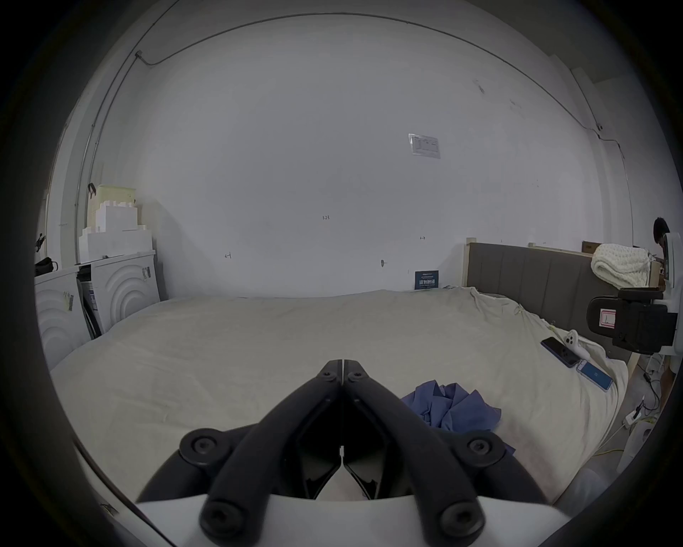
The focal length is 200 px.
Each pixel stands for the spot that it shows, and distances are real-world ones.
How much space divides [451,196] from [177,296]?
2100mm

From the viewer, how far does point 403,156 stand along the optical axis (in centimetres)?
111.2

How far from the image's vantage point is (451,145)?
110.3 cm

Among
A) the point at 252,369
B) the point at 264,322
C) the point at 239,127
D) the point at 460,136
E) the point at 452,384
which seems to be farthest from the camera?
the point at 460,136

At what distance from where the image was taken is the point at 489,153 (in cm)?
111.6

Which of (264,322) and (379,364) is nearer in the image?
(379,364)

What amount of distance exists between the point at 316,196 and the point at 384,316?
0.781 meters

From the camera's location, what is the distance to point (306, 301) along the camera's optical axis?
3.447 ft

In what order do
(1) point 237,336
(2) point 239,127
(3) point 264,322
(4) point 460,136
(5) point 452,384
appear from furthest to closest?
(4) point 460,136 > (2) point 239,127 > (3) point 264,322 > (1) point 237,336 > (5) point 452,384

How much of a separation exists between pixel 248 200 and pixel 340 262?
0.692 metres

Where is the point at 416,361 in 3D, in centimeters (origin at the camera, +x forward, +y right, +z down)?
(50.1, 20.5, 24.0)

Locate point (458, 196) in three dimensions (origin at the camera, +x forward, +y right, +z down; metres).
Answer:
(1.175, 0.796, -0.532)

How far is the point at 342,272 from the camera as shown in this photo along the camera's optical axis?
4.003ft

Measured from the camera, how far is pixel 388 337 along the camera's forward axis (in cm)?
64.3

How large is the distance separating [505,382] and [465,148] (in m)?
1.501

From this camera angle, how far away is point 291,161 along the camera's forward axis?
1081mm

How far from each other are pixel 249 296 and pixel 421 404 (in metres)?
1.191

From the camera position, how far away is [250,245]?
1.159 m

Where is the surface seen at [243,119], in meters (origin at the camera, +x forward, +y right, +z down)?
(0.991, -0.668, -1.043)

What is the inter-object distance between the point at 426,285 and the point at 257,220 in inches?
45.68

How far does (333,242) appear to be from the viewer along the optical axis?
46.72 inches

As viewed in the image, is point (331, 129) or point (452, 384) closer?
point (452, 384)

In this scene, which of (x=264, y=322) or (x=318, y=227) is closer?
(x=264, y=322)
